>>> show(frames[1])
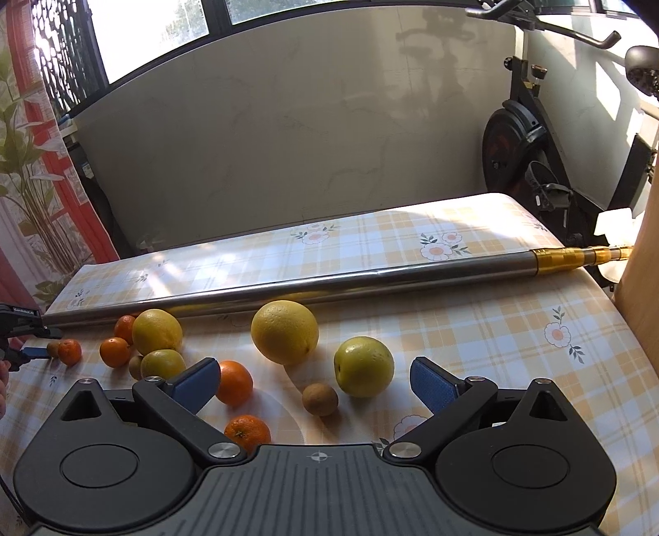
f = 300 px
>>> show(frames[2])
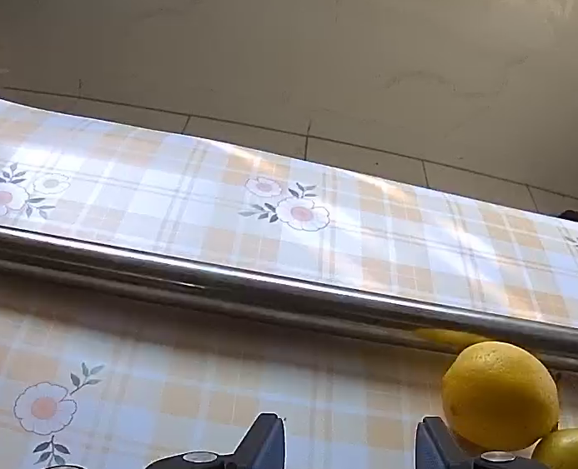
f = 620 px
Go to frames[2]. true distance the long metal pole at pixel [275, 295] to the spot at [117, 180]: 0.170 m
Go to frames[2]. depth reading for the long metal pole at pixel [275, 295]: 0.340 m
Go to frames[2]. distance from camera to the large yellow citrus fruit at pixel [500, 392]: 0.283 m
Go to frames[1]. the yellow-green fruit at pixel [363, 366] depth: 0.210 m
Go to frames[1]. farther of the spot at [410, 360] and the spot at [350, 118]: the spot at [350, 118]
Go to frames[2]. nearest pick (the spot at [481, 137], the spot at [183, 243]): the spot at [183, 243]
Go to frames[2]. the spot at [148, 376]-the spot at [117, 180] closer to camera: the spot at [148, 376]
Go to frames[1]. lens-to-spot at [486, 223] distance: 0.383 m
